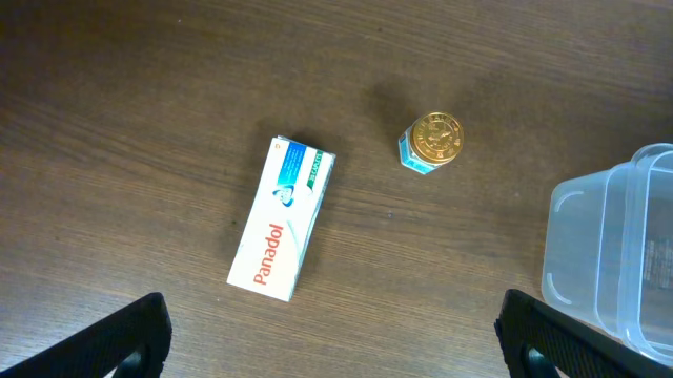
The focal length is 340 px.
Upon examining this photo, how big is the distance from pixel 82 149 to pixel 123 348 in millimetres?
289

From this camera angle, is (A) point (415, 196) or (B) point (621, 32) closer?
(A) point (415, 196)

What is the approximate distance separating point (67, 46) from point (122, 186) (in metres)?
0.140

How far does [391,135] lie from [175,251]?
21.2 cm

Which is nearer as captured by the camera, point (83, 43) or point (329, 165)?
point (329, 165)

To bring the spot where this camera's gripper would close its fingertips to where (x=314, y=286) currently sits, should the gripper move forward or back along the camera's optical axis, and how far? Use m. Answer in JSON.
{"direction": "forward", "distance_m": 0.194}

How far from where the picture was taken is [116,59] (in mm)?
305

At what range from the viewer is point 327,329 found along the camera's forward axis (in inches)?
11.23

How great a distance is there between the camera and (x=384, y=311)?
28.9cm

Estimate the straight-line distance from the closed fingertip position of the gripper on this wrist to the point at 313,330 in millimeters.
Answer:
208

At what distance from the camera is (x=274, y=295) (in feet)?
0.857

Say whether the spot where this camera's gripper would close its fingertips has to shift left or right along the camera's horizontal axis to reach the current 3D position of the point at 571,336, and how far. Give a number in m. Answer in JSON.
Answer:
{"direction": "right", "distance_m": 0.048}

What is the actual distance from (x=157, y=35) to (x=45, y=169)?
15.3cm

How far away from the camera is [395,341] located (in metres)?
0.286

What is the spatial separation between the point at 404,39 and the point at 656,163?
215 millimetres

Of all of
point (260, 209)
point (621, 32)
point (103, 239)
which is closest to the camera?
point (260, 209)

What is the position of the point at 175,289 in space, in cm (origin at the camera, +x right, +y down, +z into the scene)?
(-13.6, 8.3, 28.4)

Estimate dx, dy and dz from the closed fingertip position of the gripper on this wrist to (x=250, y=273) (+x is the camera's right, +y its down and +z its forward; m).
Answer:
(-0.066, 0.030, 0.165)

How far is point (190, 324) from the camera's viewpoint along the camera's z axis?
28.1cm

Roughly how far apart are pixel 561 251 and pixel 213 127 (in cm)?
30.9

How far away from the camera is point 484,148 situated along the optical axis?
30.9 centimetres

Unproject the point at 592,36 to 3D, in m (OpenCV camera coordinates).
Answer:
(0.246, -0.149, 0.326)

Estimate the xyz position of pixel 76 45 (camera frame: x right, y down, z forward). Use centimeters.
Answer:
(-23.7, -13.1, 30.6)

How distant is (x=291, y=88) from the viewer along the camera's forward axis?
0.308m

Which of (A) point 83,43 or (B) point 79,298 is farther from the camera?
(A) point 83,43

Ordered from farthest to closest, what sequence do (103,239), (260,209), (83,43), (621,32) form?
(621,32) → (83,43) → (103,239) → (260,209)

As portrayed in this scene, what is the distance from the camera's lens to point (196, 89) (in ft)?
1.000
